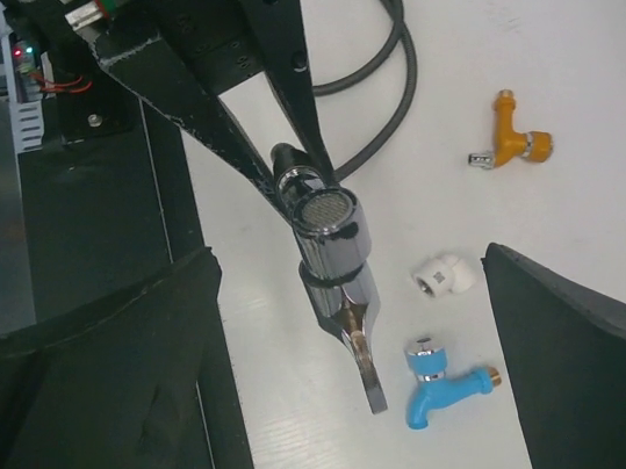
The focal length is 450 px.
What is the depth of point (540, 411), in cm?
10.7
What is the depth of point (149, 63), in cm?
14.7
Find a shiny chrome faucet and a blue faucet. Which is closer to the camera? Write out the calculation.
Shiny chrome faucet: pixel (340, 231), depth ≈ 15.0 cm
Blue faucet: pixel (437, 394), depth ≈ 46.3 cm
Compare the depths: 15.0 < 46.3
Closer: shiny chrome faucet
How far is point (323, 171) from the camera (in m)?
0.216
